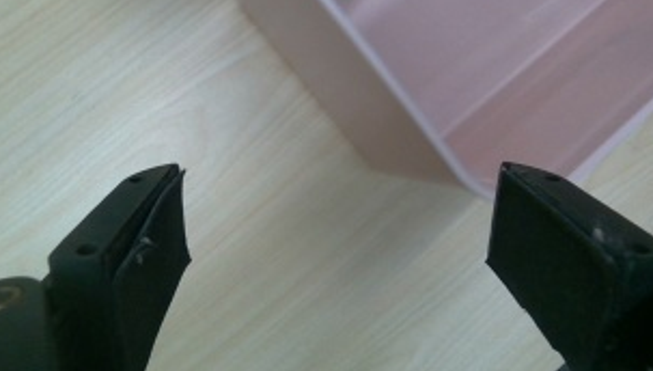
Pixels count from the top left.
proximity winner the spot at pixel (143, 119) vs the spot at pixel (477, 231): the spot at pixel (143, 119)
the spot at pixel (33, 1) distance to camera: 23.0 cm
viewer distance to the spot at pixel (539, 89): 24.4 cm
the spot at pixel (363, 270) vs the spot at pixel (128, 236) nearer: the spot at pixel (128, 236)
the spot at pixel (274, 156) distance from viewpoint: 25.9 cm
the spot at pixel (33, 1) to the spot at pixel (143, 119) dist: 8.4 cm
distance from the spot at pixel (128, 236) to the spot at pixel (477, 231): 24.3 cm
